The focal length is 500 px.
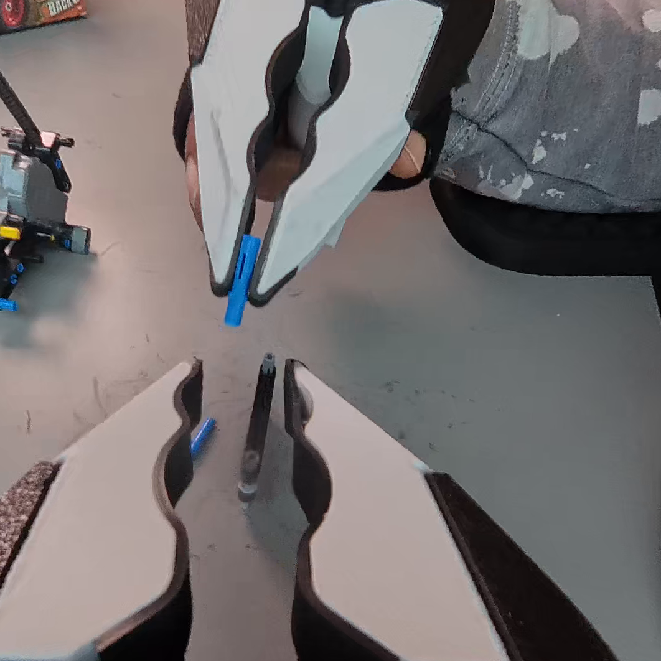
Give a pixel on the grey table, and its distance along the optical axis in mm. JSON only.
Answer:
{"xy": [455, 371], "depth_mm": 276}

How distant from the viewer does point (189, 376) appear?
0.393 feet

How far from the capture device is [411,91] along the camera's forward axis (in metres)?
0.161

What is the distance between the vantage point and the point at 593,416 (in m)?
0.272

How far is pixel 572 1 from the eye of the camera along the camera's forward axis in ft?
0.979

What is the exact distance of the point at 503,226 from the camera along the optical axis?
13.52 inches

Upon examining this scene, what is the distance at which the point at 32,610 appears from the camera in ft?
0.186

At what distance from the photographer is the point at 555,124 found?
310 mm

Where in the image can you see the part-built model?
(9, 235)

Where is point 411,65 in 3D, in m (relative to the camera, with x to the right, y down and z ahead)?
(0.020, -0.072, 0.165)

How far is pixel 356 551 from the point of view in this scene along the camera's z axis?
75 mm

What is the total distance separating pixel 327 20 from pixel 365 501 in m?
0.170

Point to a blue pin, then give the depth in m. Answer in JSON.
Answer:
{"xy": [240, 287], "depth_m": 0.141}

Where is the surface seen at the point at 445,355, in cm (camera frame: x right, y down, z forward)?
(5.9, 1.7, 28.3)

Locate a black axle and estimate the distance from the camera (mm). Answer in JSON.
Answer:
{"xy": [257, 422], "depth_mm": 190}
